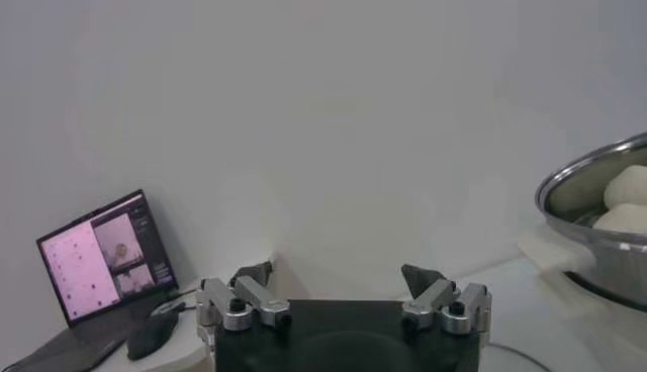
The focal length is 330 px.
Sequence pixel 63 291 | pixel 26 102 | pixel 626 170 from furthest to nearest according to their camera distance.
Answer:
1. pixel 63 291
2. pixel 26 102
3. pixel 626 170

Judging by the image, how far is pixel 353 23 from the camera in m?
0.646

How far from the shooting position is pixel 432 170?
677 millimetres

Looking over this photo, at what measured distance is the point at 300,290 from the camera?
0.782 m

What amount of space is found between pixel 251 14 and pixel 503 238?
692 mm

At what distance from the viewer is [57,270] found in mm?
860

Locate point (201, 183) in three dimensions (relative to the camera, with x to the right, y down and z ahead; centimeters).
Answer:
(-28.7, -0.9, 77.2)

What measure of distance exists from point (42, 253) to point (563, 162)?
1.243 metres

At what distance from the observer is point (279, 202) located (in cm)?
74.8

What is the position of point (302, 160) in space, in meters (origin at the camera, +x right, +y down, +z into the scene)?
(-0.048, -0.058, 0.719)

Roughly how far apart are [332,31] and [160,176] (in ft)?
1.676

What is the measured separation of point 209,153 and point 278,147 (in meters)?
0.164

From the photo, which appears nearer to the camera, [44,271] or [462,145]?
[462,145]

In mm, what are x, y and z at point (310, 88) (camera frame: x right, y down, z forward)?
(-29, -204, 686)

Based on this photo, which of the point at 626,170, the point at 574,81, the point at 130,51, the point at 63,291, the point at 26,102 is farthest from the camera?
the point at 63,291

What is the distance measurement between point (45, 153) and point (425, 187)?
0.924m

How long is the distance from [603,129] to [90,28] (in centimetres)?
108.0

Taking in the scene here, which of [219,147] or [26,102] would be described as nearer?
[219,147]

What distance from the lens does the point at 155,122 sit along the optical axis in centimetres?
76.1

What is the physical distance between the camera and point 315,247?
2.474ft

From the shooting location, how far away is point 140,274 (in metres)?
0.802

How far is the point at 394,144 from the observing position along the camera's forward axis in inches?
26.74

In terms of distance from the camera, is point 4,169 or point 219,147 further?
point 4,169
